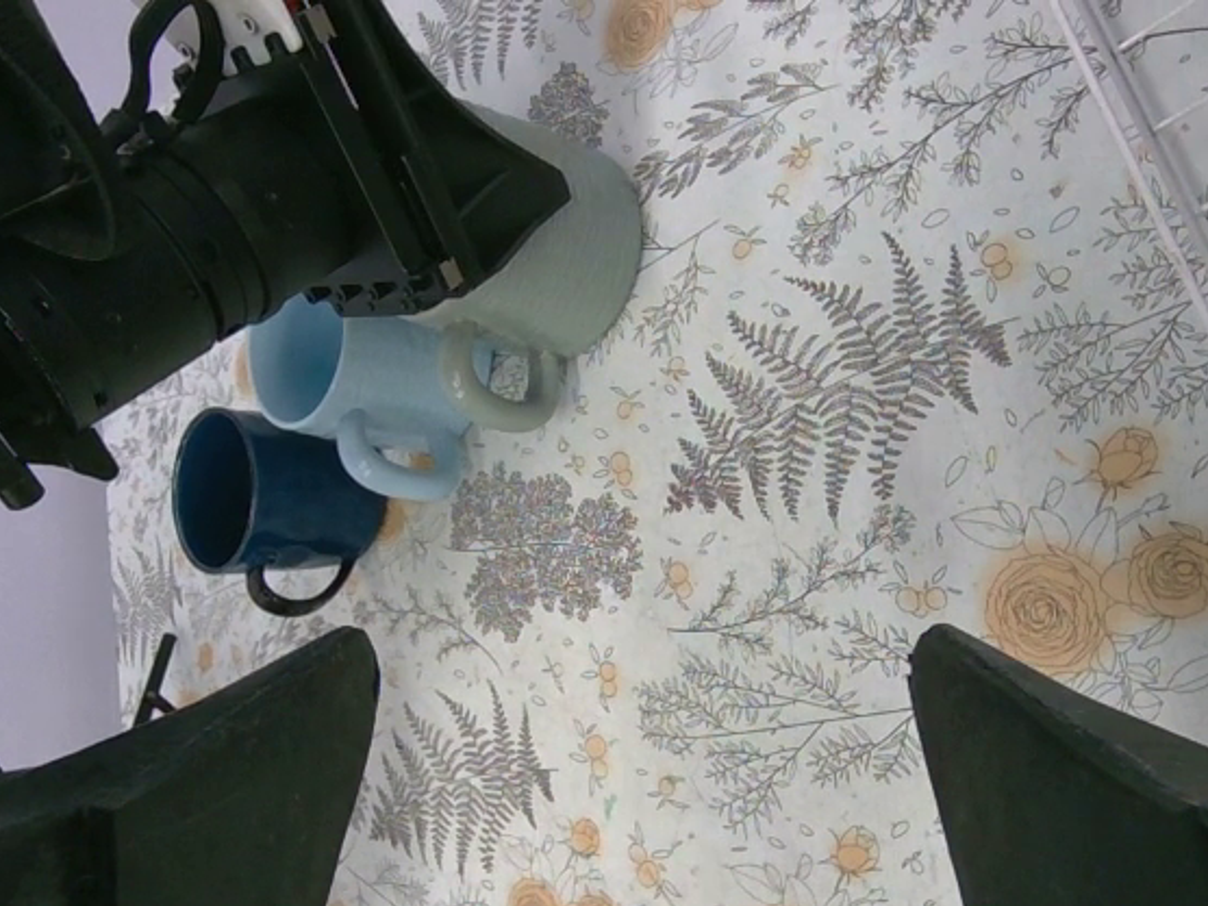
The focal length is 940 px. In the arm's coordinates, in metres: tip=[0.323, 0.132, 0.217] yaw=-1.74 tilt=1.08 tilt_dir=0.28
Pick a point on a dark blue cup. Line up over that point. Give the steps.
Dark blue cup: at (270, 505)
Where the gripper would land: (1049, 604)
Error right in the picture ≈ -0.359 m
Error up in the picture ≈ 0.046 m
Picture right, in the arm's axes = (cos(yaw), sin(yaw)) = (cos(-1.74), sin(-1.74)) = (-0.168, -0.986)
Picture up, in the arm's axes = (-sin(yaw), cos(yaw)) = (0.986, -0.168)
Move = error right × picture right + error up × picture up = -0.359 × (-0.168, -0.986) + 0.046 × (0.986, -0.168) = (0.106, 0.346) m
Target = tip + move = (0.323, 0.132) + (0.106, 0.346) = (0.429, 0.478) m
Length of the move = √(0.106² + 0.346²) = 0.362 m
Lined up already (within 0.02 m)? 0.362 ≥ 0.02, so no
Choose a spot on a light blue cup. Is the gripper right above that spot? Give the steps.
Light blue cup: at (366, 381)
Where the gripper would land: (1049, 604)
Error right in the picture ≈ -0.277 m
Error up in the picture ≈ 0.100 m
Picture right, in the arm's axes = (cos(yaw), sin(yaw)) = (cos(-1.74), sin(-1.74)) = (-0.168, -0.986)
Picture up, in the arm's axes = (-sin(yaw), cos(yaw)) = (0.986, -0.168)
Move = error right × picture right + error up × picture up = -0.277 × (-0.168, -0.986) + 0.100 × (0.986, -0.168) = (0.145, 0.256) m
Target = tip + move = (0.323, 0.132) + (0.145, 0.256) = (0.468, 0.388) m
Length of the move = √(0.145² + 0.256²) = 0.294 m
Lined up (within 0.02 m)? 0.294 ≥ 0.02, so no
